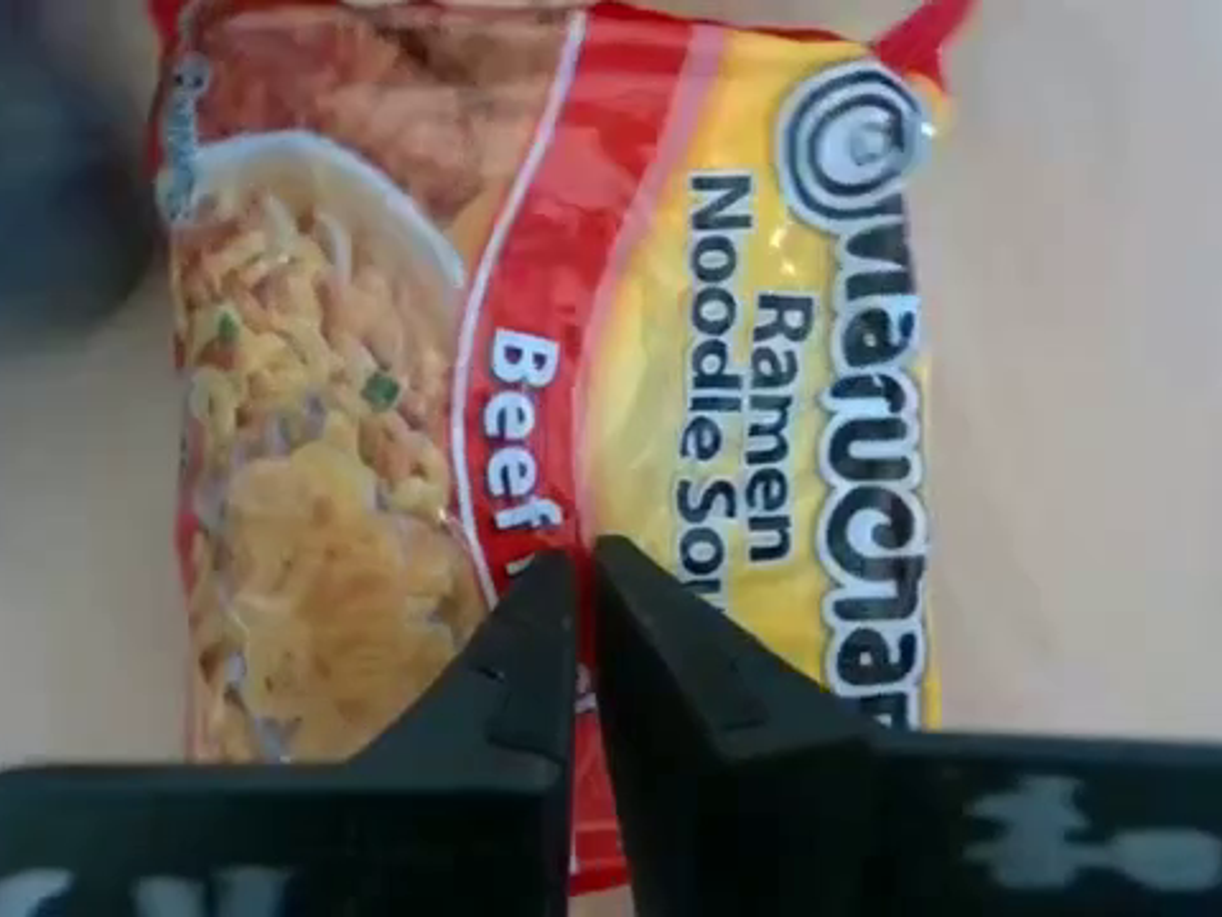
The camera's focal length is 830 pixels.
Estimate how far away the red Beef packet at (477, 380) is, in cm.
10.5
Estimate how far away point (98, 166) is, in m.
0.121
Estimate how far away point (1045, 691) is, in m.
0.131
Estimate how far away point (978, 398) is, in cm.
12.9
